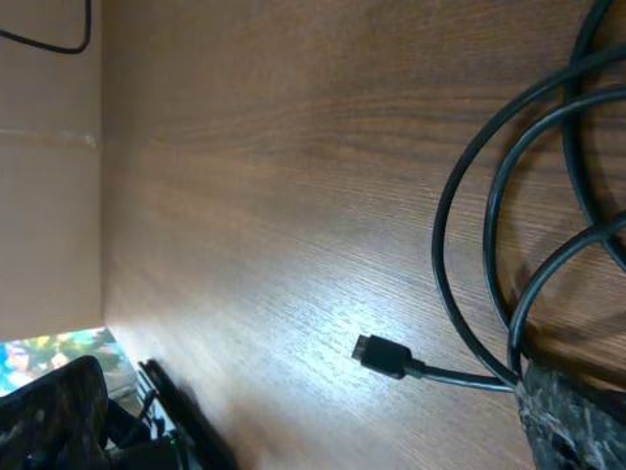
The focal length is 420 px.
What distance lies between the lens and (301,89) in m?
0.32

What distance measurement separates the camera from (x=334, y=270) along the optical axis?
11.73 inches

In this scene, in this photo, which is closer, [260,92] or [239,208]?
[260,92]

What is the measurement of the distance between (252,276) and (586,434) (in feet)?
1.10

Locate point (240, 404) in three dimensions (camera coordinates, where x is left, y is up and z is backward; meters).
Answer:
(0.072, -0.168, -0.421)

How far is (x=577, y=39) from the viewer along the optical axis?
16.9cm

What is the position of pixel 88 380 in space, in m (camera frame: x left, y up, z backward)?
(0.048, -0.031, -0.089)

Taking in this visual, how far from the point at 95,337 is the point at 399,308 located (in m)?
2.68

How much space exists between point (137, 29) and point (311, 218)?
1.721 ft

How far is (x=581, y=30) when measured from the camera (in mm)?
167

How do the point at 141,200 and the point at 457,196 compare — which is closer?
the point at 457,196

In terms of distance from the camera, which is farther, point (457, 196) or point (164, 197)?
point (164, 197)

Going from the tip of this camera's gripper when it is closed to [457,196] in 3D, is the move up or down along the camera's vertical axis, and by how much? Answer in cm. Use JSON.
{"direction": "up", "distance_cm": 5.4}

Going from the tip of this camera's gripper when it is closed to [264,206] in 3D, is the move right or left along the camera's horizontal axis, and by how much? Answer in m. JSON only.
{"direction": "left", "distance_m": 0.042}

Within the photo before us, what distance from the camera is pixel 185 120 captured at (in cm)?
50.6

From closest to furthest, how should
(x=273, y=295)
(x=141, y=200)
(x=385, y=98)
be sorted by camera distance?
(x=385, y=98) → (x=273, y=295) → (x=141, y=200)

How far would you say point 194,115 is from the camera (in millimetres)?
483

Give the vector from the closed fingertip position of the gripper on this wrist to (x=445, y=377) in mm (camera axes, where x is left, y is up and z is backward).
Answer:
(-62, -33, -103)

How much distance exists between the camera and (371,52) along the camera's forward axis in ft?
0.86

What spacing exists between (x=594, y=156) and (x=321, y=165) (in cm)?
17.4

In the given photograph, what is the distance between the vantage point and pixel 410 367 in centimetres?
19.0

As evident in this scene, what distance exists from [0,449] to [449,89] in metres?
0.22

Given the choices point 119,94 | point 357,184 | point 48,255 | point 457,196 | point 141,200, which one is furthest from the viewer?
point 48,255

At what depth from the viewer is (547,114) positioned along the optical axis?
0.563ft

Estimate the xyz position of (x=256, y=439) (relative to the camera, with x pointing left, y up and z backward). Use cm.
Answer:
(5.3, -19.2, -39.7)

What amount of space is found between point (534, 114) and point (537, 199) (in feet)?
0.12

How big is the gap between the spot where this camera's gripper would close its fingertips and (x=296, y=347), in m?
0.25
